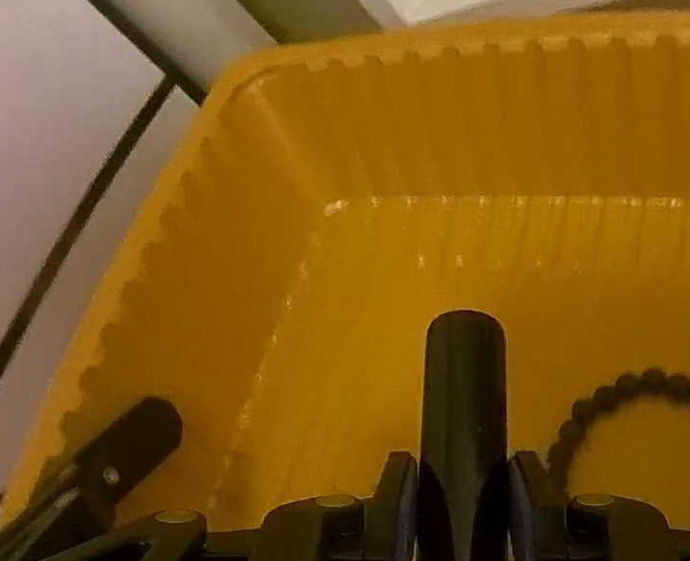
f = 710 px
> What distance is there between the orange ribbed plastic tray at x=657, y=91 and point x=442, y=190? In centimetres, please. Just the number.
9.5
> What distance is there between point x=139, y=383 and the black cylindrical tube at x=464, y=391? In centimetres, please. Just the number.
14.1
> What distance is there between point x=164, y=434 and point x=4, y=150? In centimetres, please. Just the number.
23.2
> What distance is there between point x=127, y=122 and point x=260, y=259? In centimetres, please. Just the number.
19.4
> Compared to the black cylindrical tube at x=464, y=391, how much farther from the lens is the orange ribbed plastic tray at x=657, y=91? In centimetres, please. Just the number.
8.2
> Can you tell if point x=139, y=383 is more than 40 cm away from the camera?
no
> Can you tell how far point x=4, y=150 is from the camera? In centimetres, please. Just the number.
37.2
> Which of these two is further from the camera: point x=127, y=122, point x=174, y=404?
point x=127, y=122
